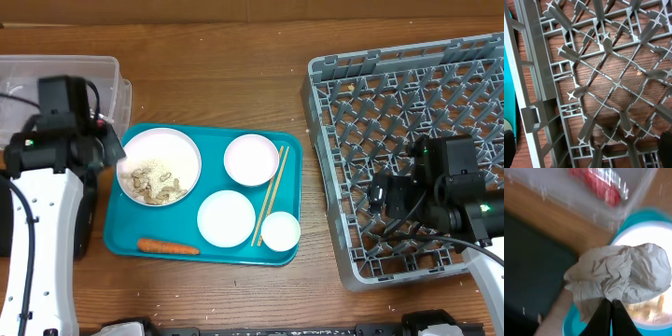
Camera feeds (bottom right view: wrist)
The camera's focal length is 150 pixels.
Question: How far apart, point to point, are the red-silver wrapper at (599, 184) and the crumpled white tissue at (620, 277)? Answer in millimeters.
Answer: 247

Question: How far apart, point to point, are pixel (545, 220) and pixel (657, 198)? Answer in millimeters.
Answer: 228

Question: How far apart, point to point, are pixel (639, 183) and pixel (656, 212)? Answer in millimeters.
Answer: 67

Question: How far apart, point to point, are pixel (636, 319) and pixel (554, 298)? Answer in millimeters.
Answer: 159

Question: Can you tell how far the crumpled white tissue at (620, 277) is from the camera? Answer in millimeters.
Answer: 100

Question: The red-silver wrapper at (599, 184) — depth? Answer in millimeters.
Answer: 297

